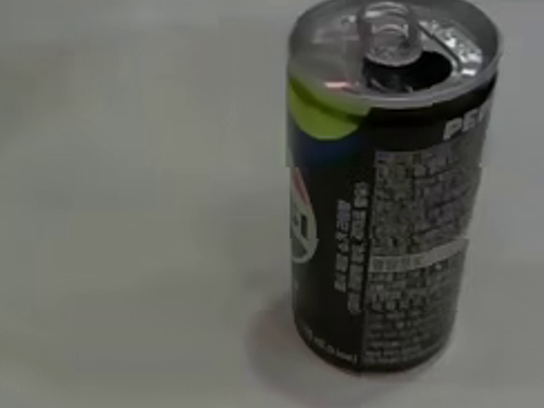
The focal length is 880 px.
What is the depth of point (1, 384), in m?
0.291
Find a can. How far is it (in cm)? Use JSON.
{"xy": [384, 119], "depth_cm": 20.3}
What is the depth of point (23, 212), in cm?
35.0
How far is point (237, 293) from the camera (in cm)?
30.6
